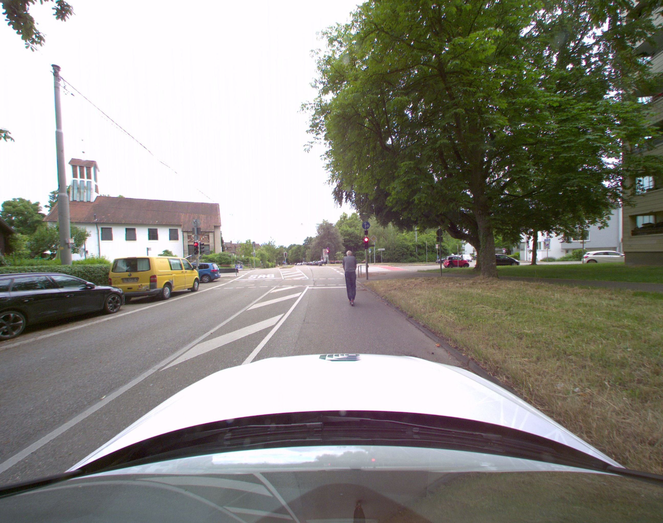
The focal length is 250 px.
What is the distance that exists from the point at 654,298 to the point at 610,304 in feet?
6.23

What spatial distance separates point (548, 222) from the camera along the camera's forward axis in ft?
55.0

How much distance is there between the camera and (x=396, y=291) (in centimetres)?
957

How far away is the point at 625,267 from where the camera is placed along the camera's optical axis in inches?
565

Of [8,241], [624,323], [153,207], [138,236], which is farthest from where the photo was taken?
[153,207]

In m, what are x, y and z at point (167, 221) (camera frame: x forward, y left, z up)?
(46.88, 31.95, 7.23)

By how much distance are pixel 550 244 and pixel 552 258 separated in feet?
14.1

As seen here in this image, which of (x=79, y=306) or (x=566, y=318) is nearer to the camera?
(x=566, y=318)

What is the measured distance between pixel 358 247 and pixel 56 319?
6536cm

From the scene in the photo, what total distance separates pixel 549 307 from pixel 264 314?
6.98 m

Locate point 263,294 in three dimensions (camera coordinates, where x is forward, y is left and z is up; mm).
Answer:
(11621, 3399, -1596)

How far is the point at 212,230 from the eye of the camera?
48640mm

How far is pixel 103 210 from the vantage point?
4468cm

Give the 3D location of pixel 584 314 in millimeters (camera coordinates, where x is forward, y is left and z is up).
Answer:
(4680, -4691, -1018)

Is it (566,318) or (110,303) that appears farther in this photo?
(110,303)

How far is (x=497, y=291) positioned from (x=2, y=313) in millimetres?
12294

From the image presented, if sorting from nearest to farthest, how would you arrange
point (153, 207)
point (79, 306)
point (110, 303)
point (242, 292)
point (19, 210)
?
point (79, 306)
point (110, 303)
point (242, 292)
point (153, 207)
point (19, 210)

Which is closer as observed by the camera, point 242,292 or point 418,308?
point 418,308

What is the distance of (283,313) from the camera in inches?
289

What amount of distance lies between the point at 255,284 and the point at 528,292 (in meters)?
14.7

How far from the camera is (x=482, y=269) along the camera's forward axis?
35.1 feet

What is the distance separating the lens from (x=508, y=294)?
22.3 ft

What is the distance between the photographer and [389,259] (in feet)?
163
